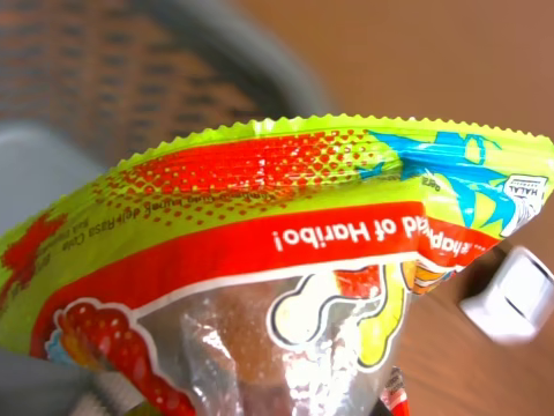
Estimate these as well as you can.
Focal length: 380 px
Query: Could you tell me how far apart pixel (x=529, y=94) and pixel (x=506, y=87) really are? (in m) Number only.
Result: 0.029
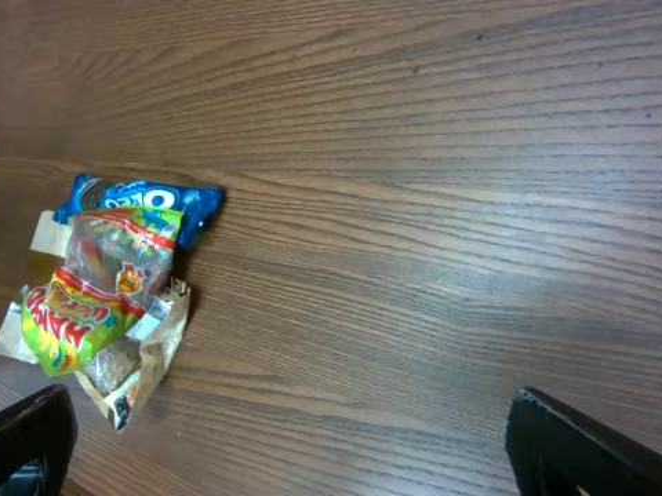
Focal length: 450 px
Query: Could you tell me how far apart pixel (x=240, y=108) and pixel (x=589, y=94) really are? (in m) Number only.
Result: 0.263
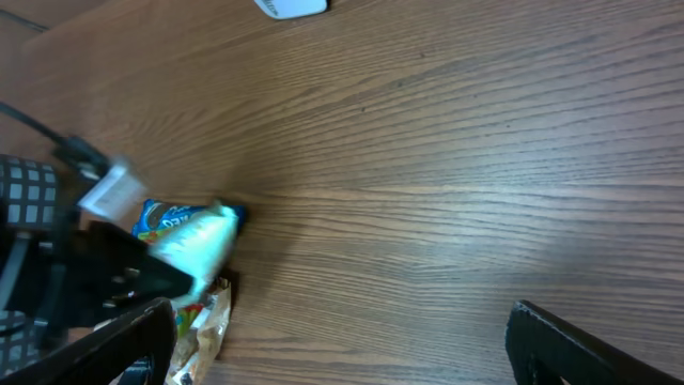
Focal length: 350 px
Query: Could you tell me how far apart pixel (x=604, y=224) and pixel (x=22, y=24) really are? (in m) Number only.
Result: 1.200
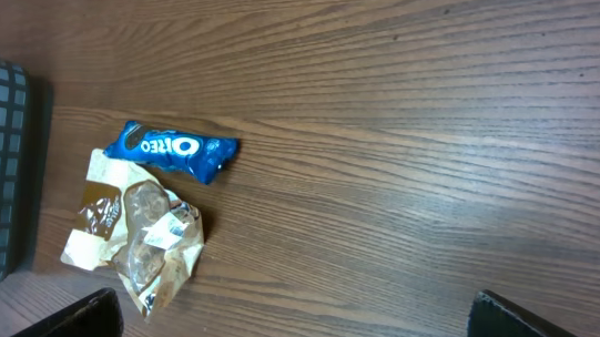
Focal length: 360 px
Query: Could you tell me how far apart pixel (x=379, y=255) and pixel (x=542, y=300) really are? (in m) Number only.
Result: 0.124
